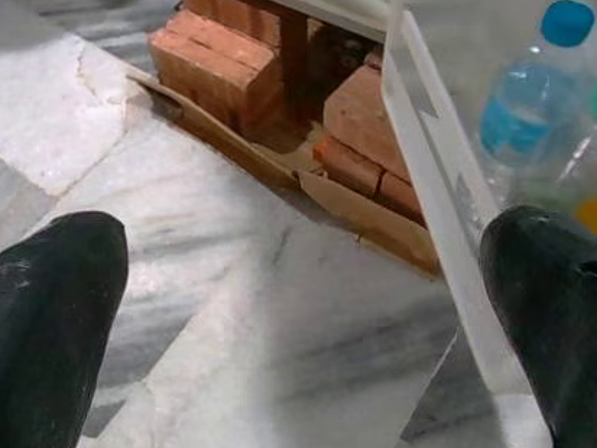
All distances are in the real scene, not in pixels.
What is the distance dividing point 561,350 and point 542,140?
0.385m

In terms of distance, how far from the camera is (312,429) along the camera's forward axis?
0.743 meters

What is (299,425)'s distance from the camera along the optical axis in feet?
2.450

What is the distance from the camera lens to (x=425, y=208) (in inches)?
21.01

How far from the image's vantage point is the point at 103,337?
3.64 inches

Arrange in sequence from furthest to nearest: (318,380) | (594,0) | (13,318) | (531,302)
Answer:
(318,380) > (594,0) > (531,302) > (13,318)

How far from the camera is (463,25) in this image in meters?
0.519

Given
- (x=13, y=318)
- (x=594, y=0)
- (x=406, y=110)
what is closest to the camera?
(x=13, y=318)

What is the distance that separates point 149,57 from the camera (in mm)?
1084

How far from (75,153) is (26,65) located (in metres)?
0.258

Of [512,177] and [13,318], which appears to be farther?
[512,177]

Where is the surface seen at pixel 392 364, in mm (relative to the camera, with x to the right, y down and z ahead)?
(122, 185, 779)

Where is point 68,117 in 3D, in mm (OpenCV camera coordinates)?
(-408, -188, 1020)

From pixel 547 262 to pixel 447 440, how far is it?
71.3 centimetres

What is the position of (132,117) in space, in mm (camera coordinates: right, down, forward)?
(-291, -185, 1009)

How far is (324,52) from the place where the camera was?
3.305ft

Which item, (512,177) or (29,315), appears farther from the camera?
(512,177)

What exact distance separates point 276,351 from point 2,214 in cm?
50.3

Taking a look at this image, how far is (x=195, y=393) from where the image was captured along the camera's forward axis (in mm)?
773

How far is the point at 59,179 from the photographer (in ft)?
3.123

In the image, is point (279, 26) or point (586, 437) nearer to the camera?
point (586, 437)

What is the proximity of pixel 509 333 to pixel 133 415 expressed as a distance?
0.748 m

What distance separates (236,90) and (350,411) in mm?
484
